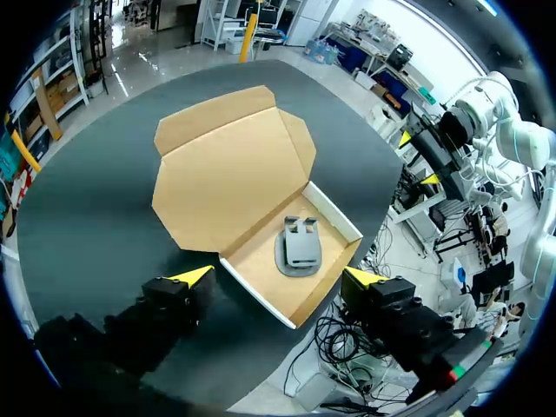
Measured from the camera, the grey metal phone stand is 27 cm away.
Measured from the camera, the box seen at column 238, row 155 is 23 cm away.
A gripper closing on the grey metal phone stand needs an opening of about 7 cm.
